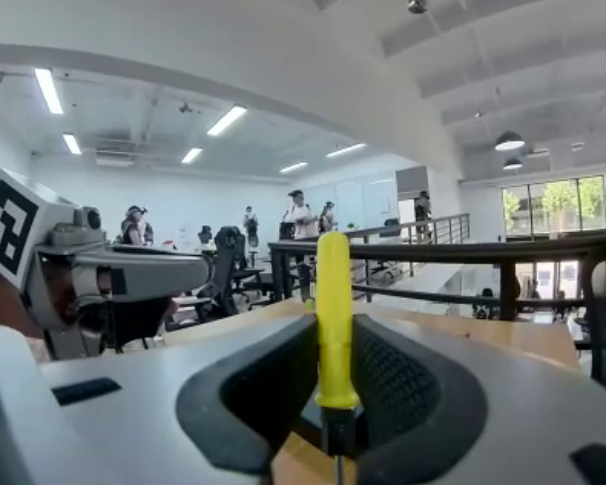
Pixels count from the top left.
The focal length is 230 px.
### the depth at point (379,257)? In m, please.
1.124 m

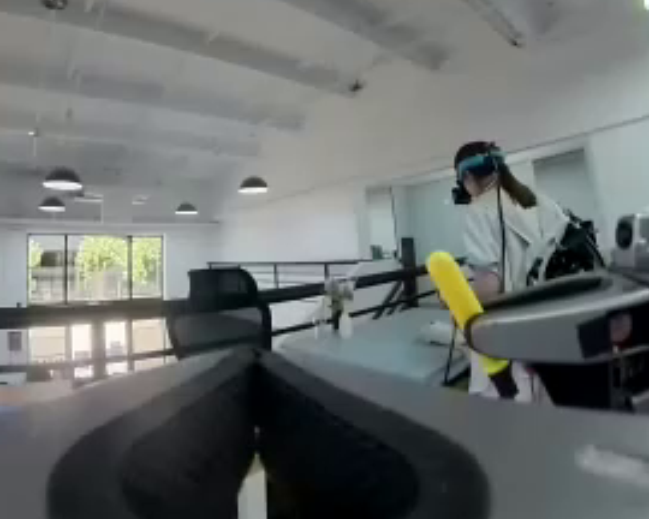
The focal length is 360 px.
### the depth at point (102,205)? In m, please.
5.590 m

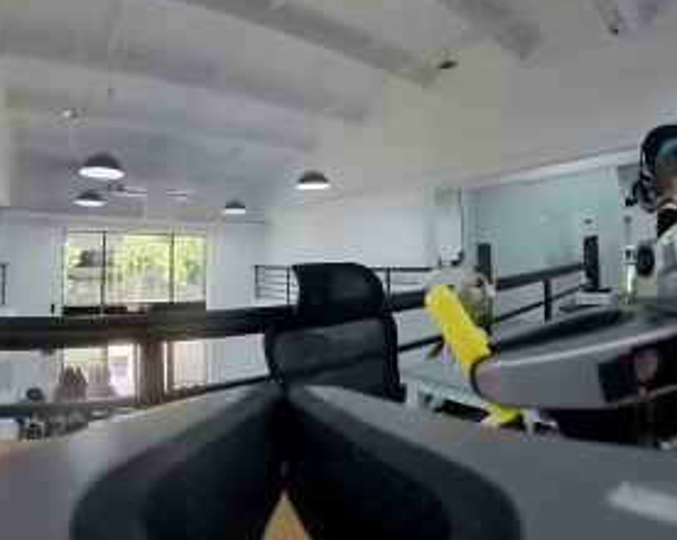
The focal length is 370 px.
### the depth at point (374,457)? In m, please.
0.080 m

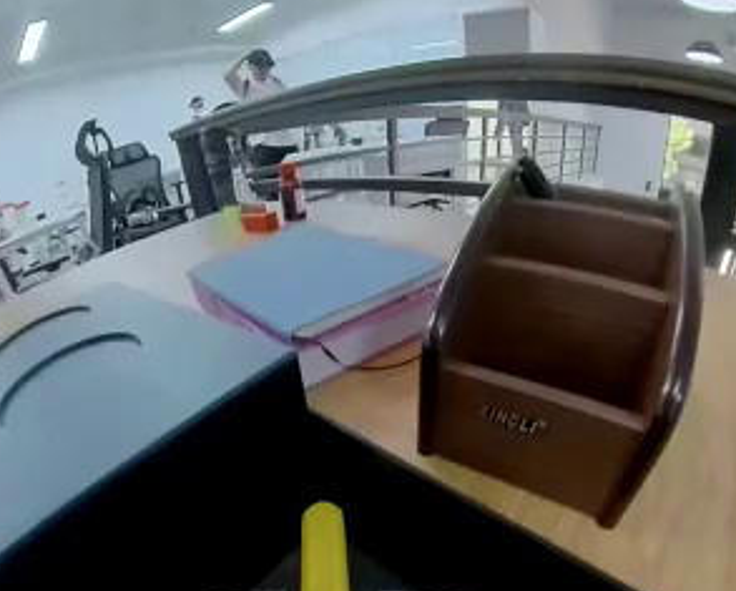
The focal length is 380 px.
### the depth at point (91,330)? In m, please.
0.197 m

